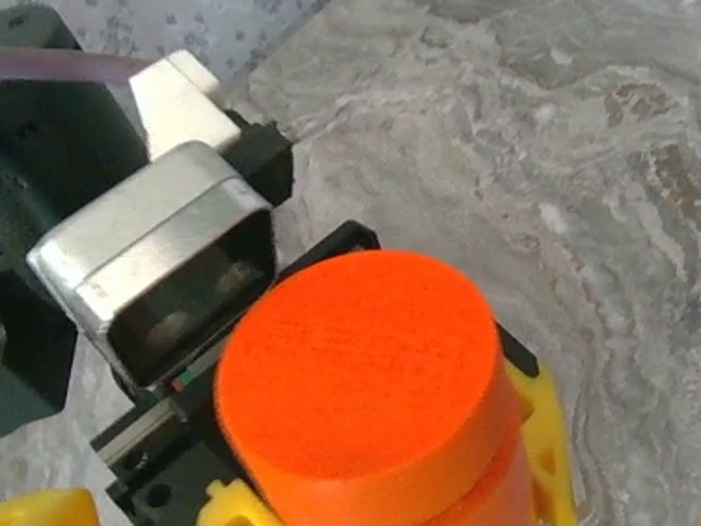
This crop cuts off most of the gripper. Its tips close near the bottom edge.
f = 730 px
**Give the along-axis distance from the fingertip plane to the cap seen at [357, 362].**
around 3.1 centimetres

